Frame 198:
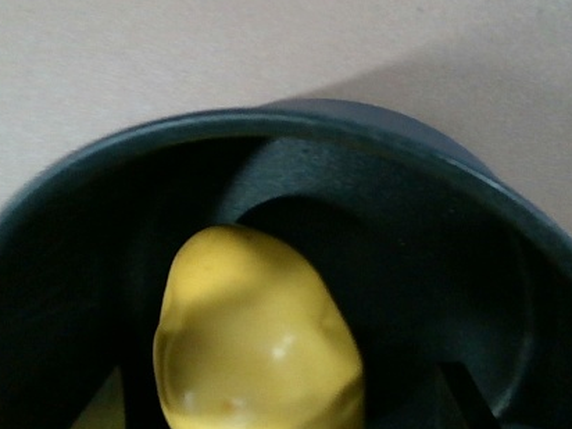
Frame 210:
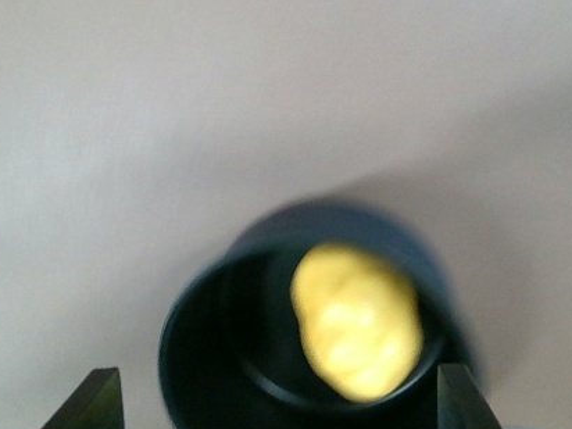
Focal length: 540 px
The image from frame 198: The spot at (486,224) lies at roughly one hundred seventy-five millimetres from the camera.
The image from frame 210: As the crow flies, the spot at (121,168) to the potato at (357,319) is one hundred eighty-eight millimetres.
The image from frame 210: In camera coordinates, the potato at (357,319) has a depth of two hundred ninety-four millimetres.
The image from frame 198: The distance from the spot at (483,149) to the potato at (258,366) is one hundred millimetres.
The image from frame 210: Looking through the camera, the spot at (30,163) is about three hundred eighty-one millimetres away.
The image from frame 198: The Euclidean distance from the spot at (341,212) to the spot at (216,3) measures eighty-five millimetres.
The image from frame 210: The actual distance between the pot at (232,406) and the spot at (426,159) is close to one hundred ninety-eight millimetres.
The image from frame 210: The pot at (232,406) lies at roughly three hundred fifty-two millimetres from the camera.
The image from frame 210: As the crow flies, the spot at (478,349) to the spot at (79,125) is three hundred four millimetres.
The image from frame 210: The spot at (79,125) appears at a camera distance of three hundred sixty-four millimetres.
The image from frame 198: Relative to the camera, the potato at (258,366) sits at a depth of one hundred fifty-three millimetres.
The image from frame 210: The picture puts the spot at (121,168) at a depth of three hundred sixty-six millimetres.
